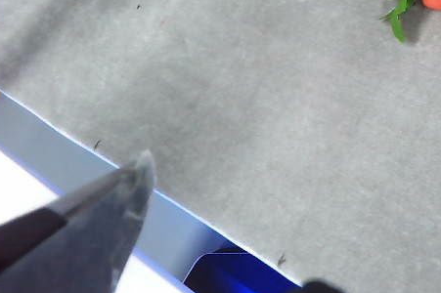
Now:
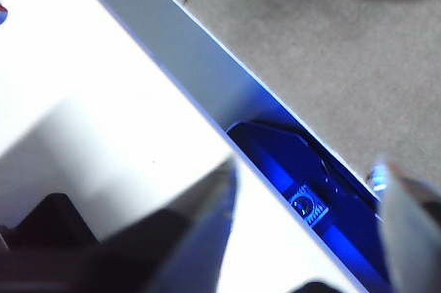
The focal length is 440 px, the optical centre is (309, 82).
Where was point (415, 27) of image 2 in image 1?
[293, 119]
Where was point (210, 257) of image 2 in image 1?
on the gripper
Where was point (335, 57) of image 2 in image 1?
[233, 161]
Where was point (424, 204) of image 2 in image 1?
on the gripper
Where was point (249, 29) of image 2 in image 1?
[156, 157]
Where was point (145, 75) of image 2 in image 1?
hidden
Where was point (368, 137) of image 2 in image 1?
[273, 225]
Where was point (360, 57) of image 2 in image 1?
[254, 155]
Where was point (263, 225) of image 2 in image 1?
out of view
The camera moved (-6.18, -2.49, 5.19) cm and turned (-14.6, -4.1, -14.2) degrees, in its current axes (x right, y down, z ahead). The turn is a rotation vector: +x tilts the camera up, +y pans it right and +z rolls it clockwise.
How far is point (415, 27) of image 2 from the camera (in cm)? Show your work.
In image 1: (293, 119)
Lens distortion: small
Without the rotation = (293, 119) rotated by (14.6, 4.1, 14.2) degrees = (330, 6)
Shift in x = 330 - 415 = -85 px
Pixels from centre = 330 - 309 = 21 px
Depth = (focal length * move right - pixels from centre * move ahead) / shift = (440 * (-6.18) - 21 * 5.19) / (-85) = (-2719.2 - 108.99) / (-85) = -2828.19 / (-85) = 33.3 cm
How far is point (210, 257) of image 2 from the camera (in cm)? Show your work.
In image 1: it moves with the camera, so can't triangulate
Depth ≈ 10.3 cm
